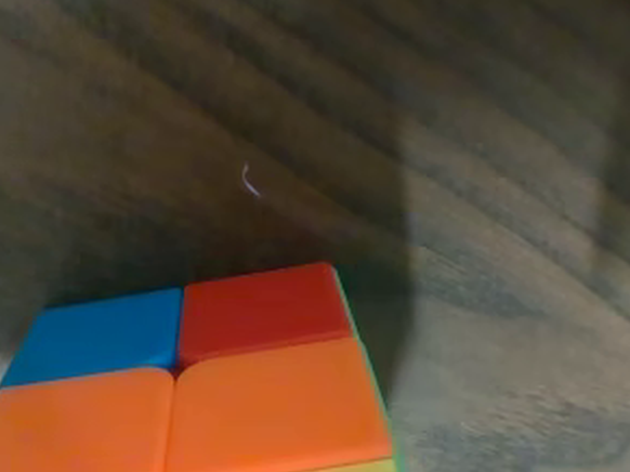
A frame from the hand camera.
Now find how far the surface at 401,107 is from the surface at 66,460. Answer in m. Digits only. 0.069
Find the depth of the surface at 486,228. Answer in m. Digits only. 0.117
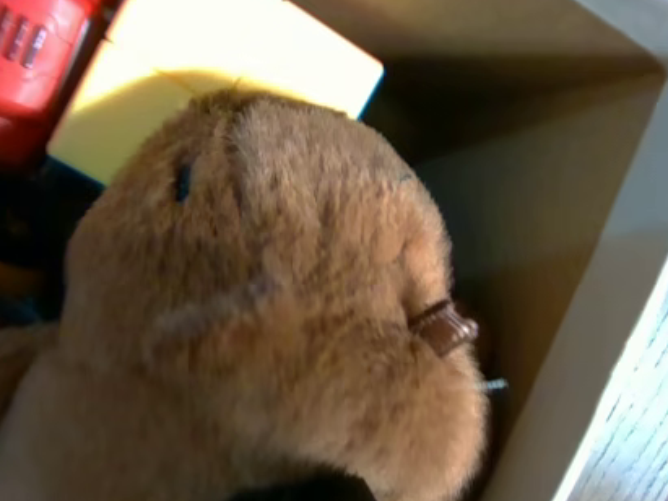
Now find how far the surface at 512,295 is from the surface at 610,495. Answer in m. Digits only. 0.160
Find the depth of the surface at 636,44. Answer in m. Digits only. 0.079
